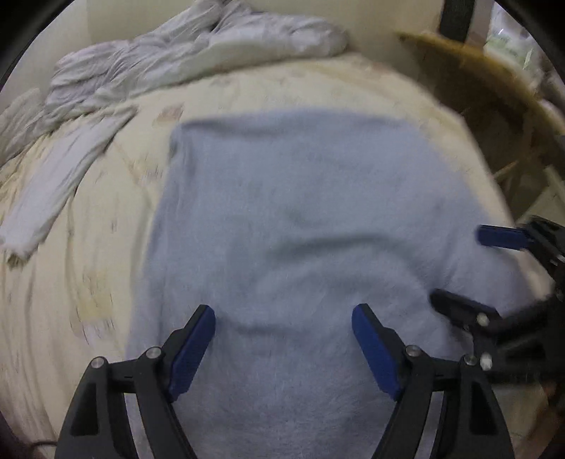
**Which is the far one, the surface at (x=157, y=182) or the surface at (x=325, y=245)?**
the surface at (x=157, y=182)

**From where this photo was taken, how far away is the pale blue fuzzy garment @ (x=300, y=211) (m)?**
approx. 0.155m

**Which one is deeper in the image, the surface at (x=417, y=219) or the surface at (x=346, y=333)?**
the surface at (x=417, y=219)

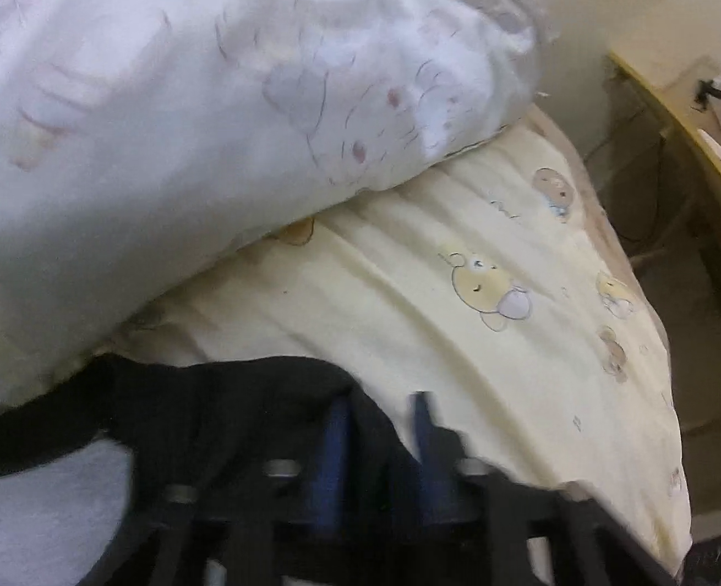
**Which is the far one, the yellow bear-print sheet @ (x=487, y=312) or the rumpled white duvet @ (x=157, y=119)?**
the yellow bear-print sheet

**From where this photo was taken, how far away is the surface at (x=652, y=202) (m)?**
approx. 0.609m

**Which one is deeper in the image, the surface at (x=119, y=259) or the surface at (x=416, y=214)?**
the surface at (x=416, y=214)

